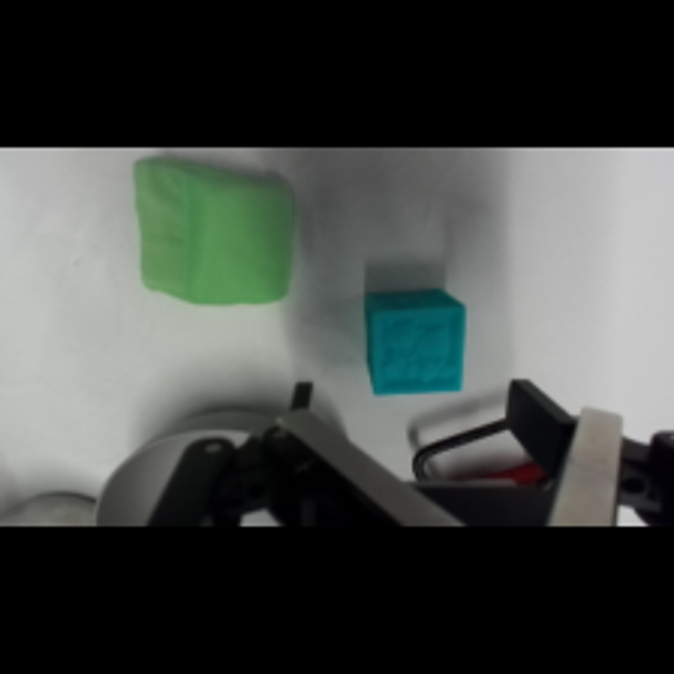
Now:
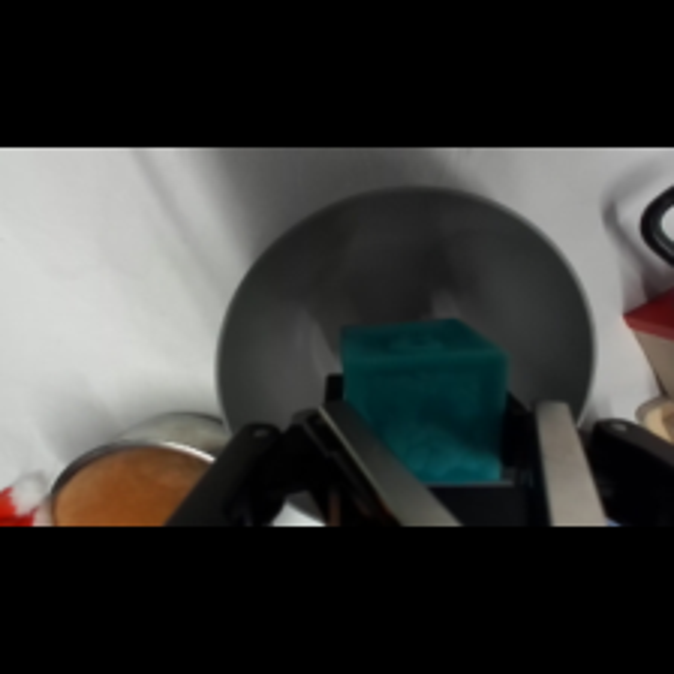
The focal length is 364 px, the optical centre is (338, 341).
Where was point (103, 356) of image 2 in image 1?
[22, 442]
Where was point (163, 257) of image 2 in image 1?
[89, 387]
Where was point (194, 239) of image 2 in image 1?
[116, 381]
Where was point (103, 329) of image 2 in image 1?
[28, 423]
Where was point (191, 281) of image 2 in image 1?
[107, 407]
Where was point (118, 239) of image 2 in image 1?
[56, 367]
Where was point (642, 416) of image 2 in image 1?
hidden
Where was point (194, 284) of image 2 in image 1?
[108, 410]
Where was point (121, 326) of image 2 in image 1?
[43, 424]
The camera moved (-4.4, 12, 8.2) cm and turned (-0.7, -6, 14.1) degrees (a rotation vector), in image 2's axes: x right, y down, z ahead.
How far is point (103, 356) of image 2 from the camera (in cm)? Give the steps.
Match in image 1: (22, 442)
Lens distortion: small
Corrected for the turn = (22, 442) rotated by (0.7, 6, -14.1) degrees = (114, 494)
Disparity in y = 494 − 356 = 138 px
Pixels from centre = 494 − 341 = 153 px
Depth = (focal length × move down − pixels from centre × move ahead) ÷ disparity = (364 × 12 − 153 × 8.2) ÷ 138 = (4368 − 1254.6) ÷ 138 = 3113.4 ÷ 138 = 22.6 cm
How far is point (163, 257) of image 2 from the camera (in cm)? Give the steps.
Match in image 1: (89, 387)
Lens distortion: small
Corrected for the turn = (89, 387) rotated by (0.7, 6, -14.1) degrees = (158, 431)
Disparity in y = 431 − 257 = 174 px
Pixels from centre = 431 − 341 = 90 px
Depth = (focal length × move down − pixels from centre × move ahead) ÷ disparity = (364 × 12 − 90 × 8.2) ÷ 174 = (4368 − 738) ÷ 174 = 3630 ÷ 174 = 20.9 cm
